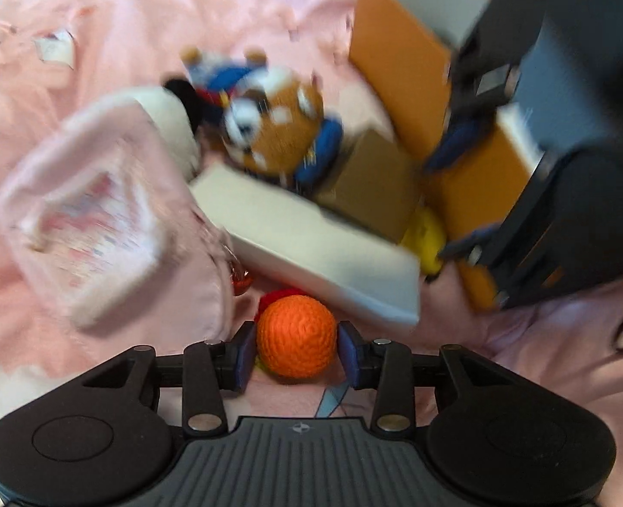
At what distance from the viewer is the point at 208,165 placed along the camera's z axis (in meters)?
0.197

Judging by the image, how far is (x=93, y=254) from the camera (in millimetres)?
106

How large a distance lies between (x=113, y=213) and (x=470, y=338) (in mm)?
212

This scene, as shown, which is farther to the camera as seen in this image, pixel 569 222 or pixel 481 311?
pixel 481 311

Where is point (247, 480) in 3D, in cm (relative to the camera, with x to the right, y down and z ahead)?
(-1.1, 3.9, 4.4)

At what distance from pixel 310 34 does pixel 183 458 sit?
355 millimetres

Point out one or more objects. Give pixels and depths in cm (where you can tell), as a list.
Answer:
- orange knitted ball (297, 337): 12.7 cm
- pink bedsheet (41, 93)

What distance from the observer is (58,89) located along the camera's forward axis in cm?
18.4

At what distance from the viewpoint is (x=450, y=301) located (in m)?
0.193

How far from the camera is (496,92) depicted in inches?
4.16

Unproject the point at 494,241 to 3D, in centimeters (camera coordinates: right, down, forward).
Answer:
(7.5, -0.5, 11.6)

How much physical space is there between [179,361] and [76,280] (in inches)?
2.36

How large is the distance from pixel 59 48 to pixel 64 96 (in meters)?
0.079

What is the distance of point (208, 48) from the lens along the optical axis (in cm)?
25.3

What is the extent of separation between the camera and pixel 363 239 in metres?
0.180

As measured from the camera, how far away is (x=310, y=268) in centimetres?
14.6

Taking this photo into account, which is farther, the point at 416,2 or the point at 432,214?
the point at 416,2

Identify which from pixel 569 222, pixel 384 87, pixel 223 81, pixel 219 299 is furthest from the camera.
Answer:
pixel 384 87
